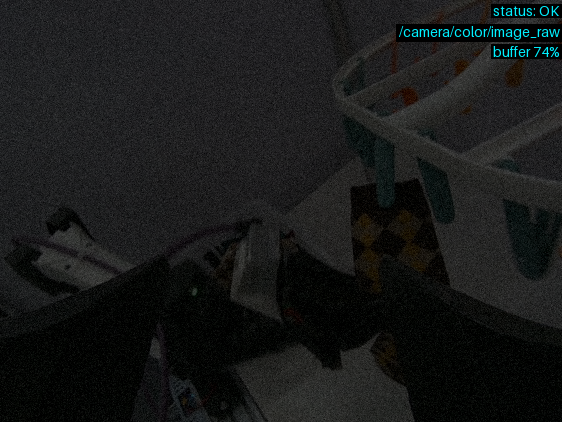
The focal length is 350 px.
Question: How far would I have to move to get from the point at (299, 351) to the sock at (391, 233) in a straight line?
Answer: Roughly 44.1 centimetres.

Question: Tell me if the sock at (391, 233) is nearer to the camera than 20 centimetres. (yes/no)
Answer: No.

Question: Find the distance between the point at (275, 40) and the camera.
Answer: Roughly 81.0 centimetres.

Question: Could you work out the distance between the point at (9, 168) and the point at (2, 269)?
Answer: Roughly 20.8 centimetres.

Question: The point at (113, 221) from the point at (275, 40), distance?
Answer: Roughly 56.5 centimetres.

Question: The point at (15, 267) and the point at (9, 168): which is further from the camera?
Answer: The point at (9, 168).

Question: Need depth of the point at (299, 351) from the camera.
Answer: Roughly 65.6 centimetres.

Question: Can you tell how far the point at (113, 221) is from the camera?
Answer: Roughly 77.7 centimetres.

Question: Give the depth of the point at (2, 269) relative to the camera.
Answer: Roughly 67.8 centimetres.

